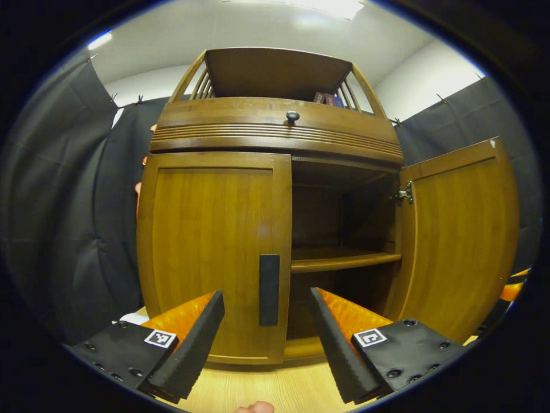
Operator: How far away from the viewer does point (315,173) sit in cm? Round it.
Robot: That's 43 centimetres.
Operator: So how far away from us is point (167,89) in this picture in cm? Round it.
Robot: 89 centimetres or so.
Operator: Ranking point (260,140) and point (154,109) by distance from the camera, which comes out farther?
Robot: Point (154,109) is the more distant one.
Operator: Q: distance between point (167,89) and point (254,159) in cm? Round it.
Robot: Roughly 127 centimetres.
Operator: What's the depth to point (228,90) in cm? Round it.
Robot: Around 71 centimetres.
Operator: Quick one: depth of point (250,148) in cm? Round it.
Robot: 32 centimetres from the camera.
